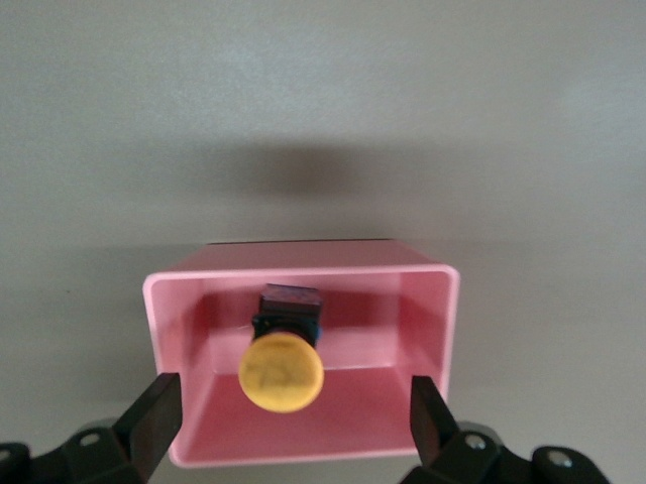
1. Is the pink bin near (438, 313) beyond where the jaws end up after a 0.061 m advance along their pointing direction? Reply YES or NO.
NO
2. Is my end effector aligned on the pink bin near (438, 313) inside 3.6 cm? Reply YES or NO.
NO
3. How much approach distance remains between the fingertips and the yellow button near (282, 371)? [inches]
I'd say 0.5 in.
